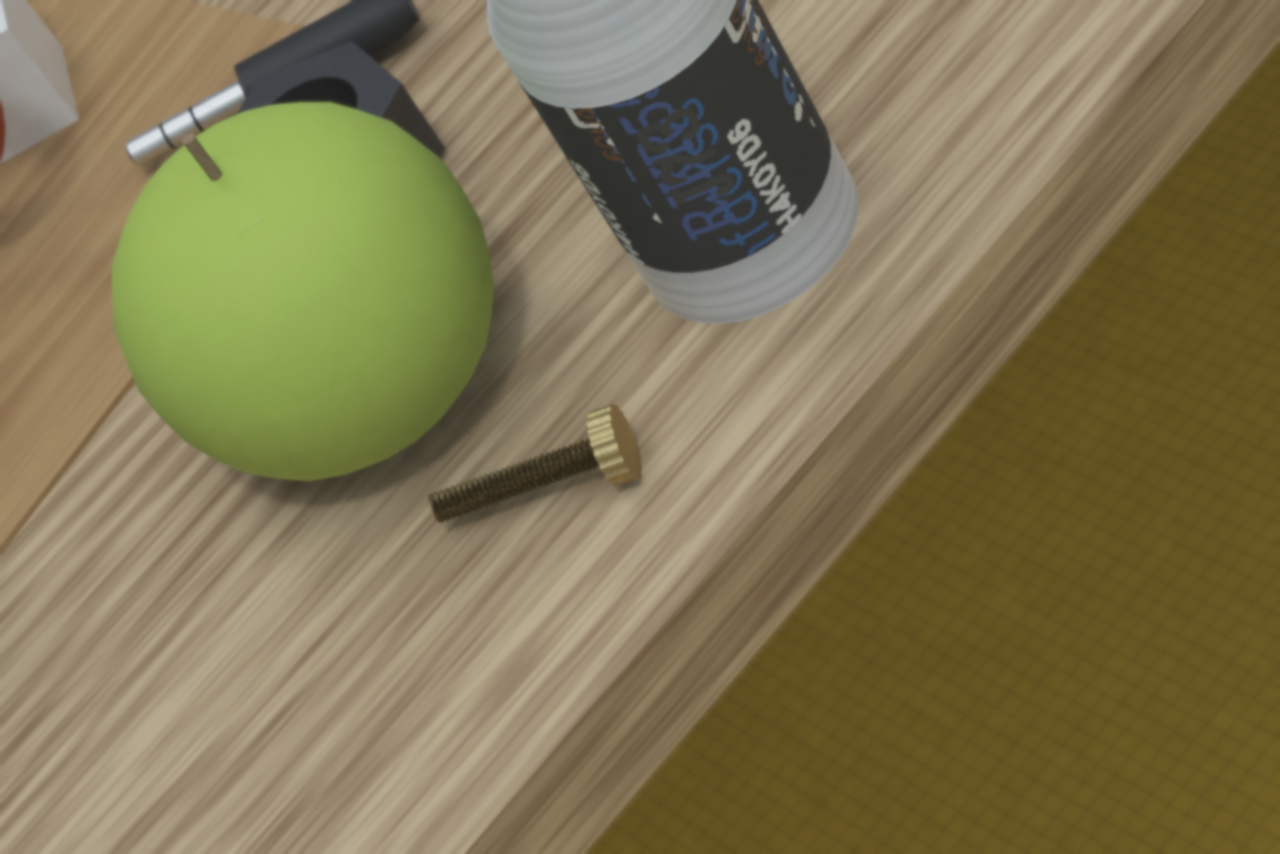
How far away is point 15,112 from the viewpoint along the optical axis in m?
0.678

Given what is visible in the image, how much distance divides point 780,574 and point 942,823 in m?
0.863

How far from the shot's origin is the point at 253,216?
0.531 metres

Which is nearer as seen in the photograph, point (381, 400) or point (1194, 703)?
point (381, 400)

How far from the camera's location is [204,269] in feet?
1.744

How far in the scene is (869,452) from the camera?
21.43 inches

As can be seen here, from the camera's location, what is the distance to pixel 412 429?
1.809 feet

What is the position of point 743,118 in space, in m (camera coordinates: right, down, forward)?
(0.018, -0.054, 0.527)

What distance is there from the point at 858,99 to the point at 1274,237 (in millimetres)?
975

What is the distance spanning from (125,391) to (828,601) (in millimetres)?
899

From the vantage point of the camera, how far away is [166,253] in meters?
0.537

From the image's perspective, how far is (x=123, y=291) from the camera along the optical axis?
1.793ft

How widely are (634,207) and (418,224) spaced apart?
1.53 inches

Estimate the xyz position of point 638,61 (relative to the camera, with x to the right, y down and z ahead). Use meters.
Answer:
(0.000, -0.062, 0.510)

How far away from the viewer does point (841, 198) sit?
0.556m

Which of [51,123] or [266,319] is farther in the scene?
[51,123]

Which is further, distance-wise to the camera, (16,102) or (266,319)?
(16,102)
